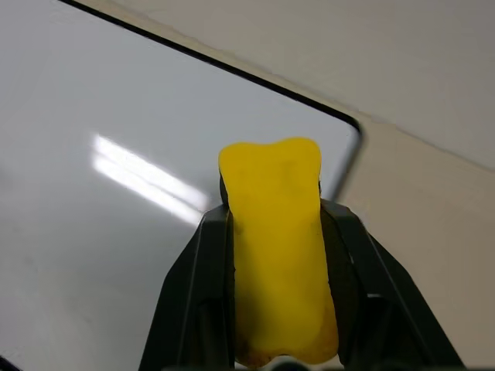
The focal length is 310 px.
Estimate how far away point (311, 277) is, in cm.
8.3
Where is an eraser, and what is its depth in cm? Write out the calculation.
Position in the image: (274, 247)
Edges: (268, 143), (288, 353)
Apparent size = √((288 − 268)² + (353 − 143)²) = 211 px
True size ≈ 6.3 cm
Distance from the camera = focal length × true size / apparent size = 310 × 6.3 / 211 = 9.3 cm
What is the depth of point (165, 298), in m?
0.063
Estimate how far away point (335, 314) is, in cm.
7.9
